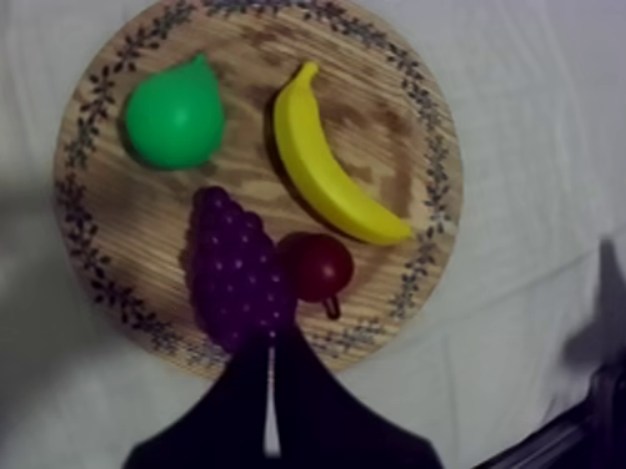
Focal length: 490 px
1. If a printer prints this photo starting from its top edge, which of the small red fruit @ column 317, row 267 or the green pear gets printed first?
the green pear
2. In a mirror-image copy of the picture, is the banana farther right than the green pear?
no
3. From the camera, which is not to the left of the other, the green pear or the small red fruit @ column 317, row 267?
the small red fruit
